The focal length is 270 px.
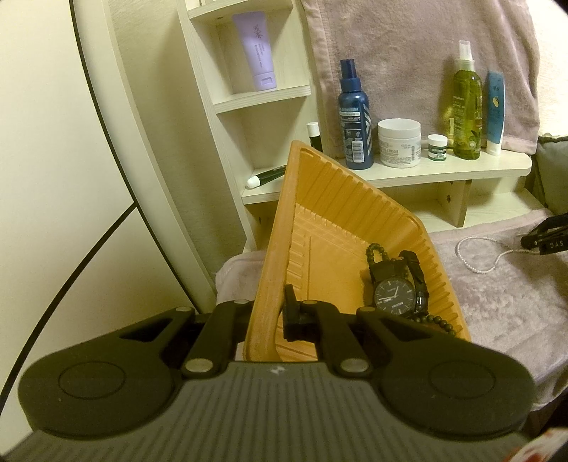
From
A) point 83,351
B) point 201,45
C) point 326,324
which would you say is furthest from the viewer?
point 201,45

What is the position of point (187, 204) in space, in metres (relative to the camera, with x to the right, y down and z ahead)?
(-0.174, -0.039, 0.485)

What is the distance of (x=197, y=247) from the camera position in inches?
21.44

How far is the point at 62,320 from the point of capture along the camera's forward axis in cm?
23.9

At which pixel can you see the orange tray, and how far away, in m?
(340, 213), 0.318 m

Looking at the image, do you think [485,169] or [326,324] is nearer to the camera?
[326,324]

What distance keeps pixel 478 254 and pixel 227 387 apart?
1.211 feet

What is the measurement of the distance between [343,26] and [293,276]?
1.059 feet

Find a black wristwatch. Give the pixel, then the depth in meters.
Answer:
(396, 296), 0.224 meters

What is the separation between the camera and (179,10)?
0.694ft

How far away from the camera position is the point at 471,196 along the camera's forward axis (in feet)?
1.301

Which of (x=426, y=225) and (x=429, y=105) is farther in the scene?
(x=426, y=225)

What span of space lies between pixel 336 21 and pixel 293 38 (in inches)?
2.62

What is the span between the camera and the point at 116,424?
0.110ft

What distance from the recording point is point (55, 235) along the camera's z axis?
9.96 inches

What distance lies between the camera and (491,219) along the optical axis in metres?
0.337

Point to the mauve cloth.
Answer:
(503, 295)

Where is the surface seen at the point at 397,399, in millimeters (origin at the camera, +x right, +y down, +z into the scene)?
(26, 38, 44)

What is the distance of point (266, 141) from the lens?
400mm

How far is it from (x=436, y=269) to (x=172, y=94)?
44.9cm
